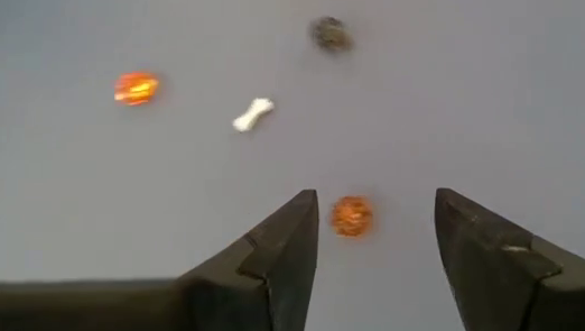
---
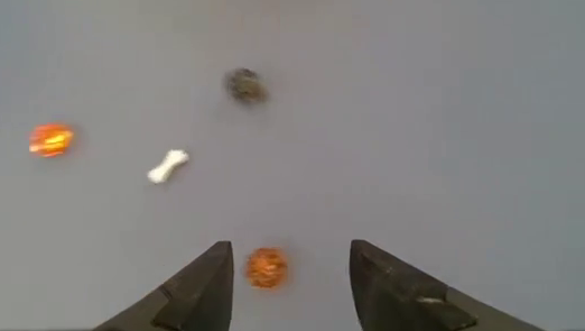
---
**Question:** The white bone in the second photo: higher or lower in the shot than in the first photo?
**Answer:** lower

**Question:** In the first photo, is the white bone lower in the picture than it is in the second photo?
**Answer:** no

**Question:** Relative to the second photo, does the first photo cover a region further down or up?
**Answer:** down

